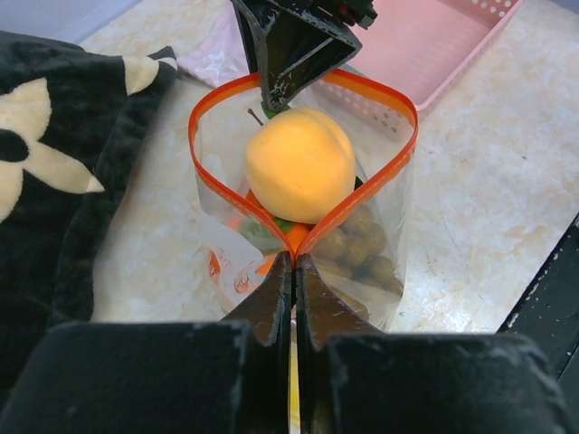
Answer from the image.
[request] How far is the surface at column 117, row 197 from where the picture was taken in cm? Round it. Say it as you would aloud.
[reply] Thirty-nine centimetres.
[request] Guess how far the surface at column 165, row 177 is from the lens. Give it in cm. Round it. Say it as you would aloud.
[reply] Forty-six centimetres.
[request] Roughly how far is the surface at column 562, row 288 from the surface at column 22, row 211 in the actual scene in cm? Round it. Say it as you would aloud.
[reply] Fifty-four centimetres.
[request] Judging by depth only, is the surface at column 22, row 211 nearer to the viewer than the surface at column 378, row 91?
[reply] No.
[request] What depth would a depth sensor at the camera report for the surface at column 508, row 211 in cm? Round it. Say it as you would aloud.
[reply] Forty-two centimetres.
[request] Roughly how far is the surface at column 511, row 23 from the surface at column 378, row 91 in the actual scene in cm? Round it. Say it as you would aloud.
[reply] Forty-eight centimetres.
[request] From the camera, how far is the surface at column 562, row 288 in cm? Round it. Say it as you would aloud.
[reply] Thirty-eight centimetres.
